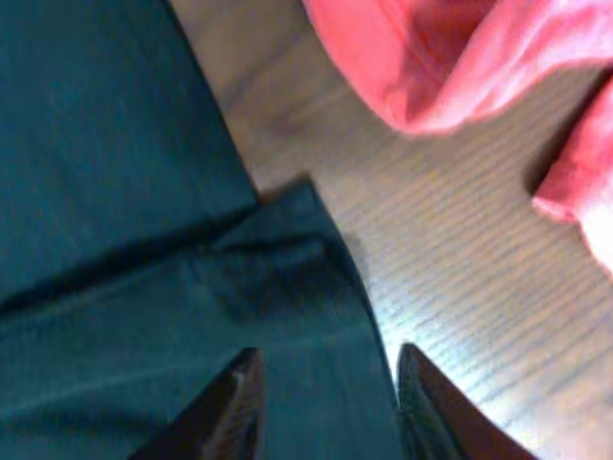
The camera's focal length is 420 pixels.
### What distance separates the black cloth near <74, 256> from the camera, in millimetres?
163

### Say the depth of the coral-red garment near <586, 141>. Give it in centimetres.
14.9

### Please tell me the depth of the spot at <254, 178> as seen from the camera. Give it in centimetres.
15.8

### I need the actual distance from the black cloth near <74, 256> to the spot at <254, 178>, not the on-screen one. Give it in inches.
3.0

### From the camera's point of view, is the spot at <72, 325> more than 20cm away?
no

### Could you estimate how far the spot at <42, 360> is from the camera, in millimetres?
170

